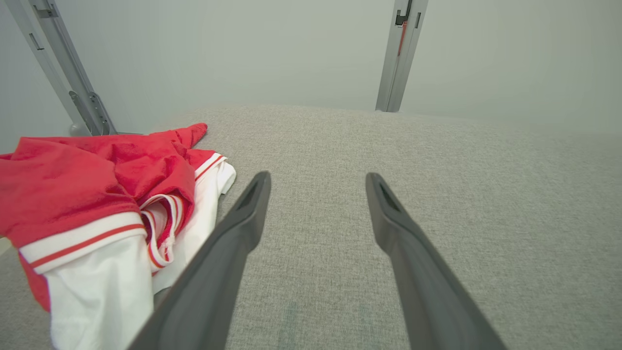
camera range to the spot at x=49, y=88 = 75 cm
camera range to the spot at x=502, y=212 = 22 cm
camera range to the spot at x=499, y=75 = 62 cm
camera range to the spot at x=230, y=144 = 31 cm
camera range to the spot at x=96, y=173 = 16 cm
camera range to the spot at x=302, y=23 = 61 cm
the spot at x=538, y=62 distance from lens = 59 cm
